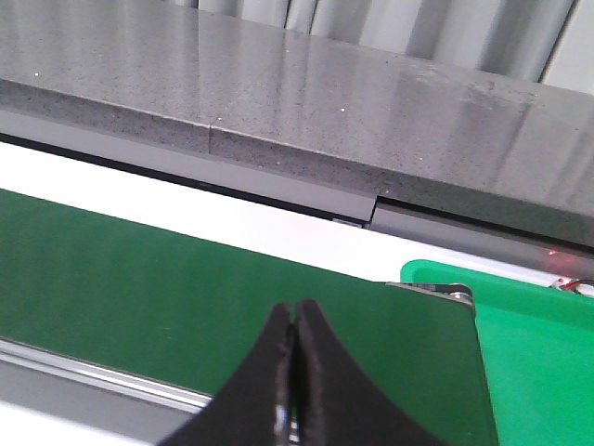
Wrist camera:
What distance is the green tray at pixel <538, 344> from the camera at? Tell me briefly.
The camera is separated from the green tray at pixel <538, 344> by 474 millimeters.
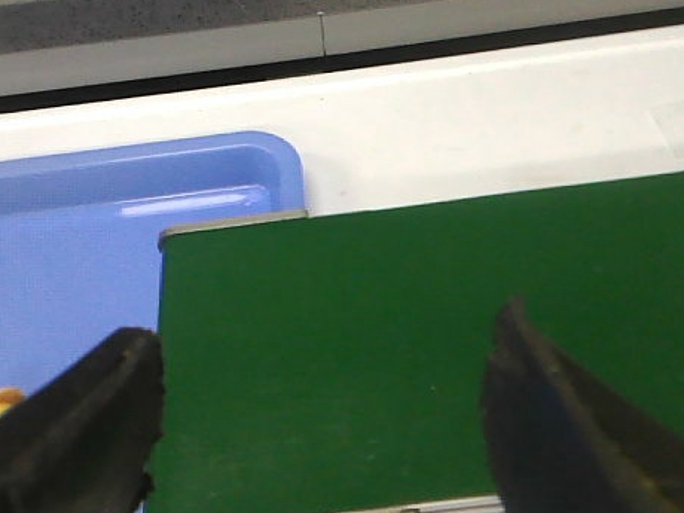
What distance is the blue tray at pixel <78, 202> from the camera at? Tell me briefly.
The camera is separated from the blue tray at pixel <78, 202> by 479 millimeters.
